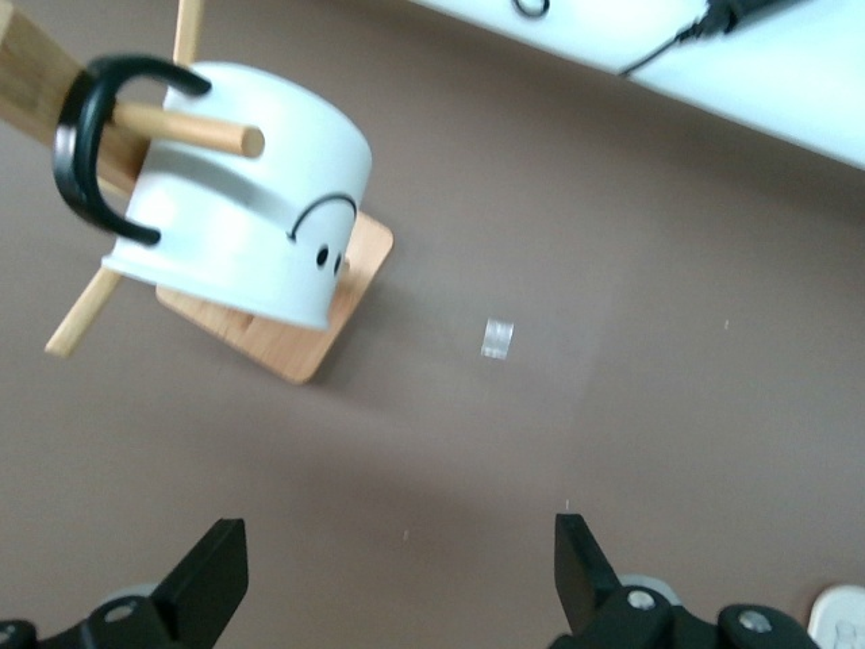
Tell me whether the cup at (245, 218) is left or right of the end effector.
Confirmed: left.
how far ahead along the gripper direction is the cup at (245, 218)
Estimated 36 mm.
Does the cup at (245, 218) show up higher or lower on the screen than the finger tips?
In the picture, the cup at (245, 218) appears higher than the finger tips.
